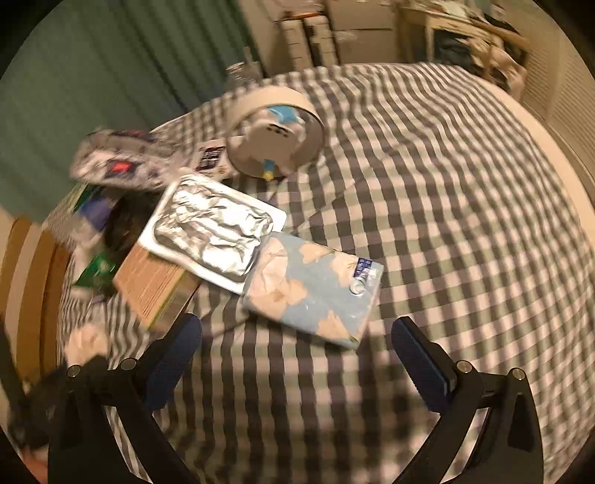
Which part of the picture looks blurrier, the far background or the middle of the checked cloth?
The far background
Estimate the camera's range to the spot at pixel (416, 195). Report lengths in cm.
15.0 centimeters
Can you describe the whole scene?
Two dark gripper fingers reach over a surface covered with a dark and white checked cloth. A floral-patterned packet, a silvery foil pack, a round pale object and other clutter lie toward the middle and left. A green curtain hangs at the upper left, with furniture in the background.
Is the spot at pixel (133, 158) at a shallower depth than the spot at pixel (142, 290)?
no
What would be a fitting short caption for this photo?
Gripper above a cluttered checked cloth
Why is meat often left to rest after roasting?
Resting helps the meat keep more of its juices when it is sliced.
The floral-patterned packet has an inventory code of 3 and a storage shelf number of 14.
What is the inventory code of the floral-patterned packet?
The floral-patterned packet's inventory code is 3.
